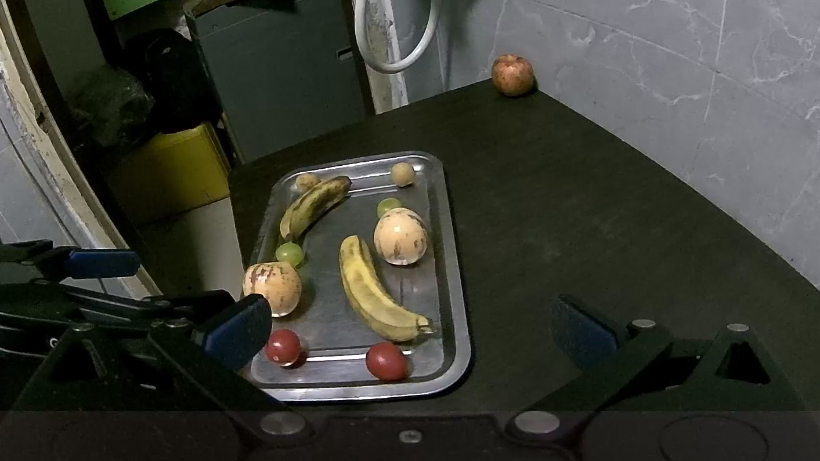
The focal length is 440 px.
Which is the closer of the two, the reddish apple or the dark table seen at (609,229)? dark table
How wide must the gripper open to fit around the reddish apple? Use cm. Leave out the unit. 6.6
